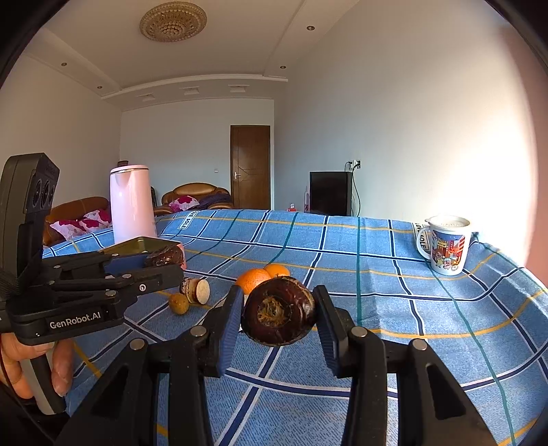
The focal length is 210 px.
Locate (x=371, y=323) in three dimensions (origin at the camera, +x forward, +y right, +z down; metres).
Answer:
(0.201, 0.105, 0.095)

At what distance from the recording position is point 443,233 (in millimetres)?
284

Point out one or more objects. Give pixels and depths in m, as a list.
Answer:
- kettle [132,201]: 0.453 m
- mug [447,244]: 0.280 m
- box [140,244]: 0.396 m
- small yellow fruit [178,303]: 0.221 m

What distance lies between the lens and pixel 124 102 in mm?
2808

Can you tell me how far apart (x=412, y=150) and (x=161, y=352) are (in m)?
1.485

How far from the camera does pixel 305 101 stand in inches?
99.18

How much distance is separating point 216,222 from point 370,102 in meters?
1.598

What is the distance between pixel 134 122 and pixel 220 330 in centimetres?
513.9

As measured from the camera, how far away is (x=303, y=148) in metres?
2.808

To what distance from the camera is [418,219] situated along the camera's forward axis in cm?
111.0

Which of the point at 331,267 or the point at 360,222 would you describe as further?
the point at 360,222

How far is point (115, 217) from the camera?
1.469 feet

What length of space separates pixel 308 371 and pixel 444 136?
1.306 m

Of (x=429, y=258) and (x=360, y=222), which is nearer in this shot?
(x=429, y=258)

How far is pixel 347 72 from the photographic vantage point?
1486mm

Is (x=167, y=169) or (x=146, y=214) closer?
(x=146, y=214)

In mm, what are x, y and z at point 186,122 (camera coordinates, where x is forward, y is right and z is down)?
(3697, -1908, -2402)

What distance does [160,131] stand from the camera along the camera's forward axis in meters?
3.573
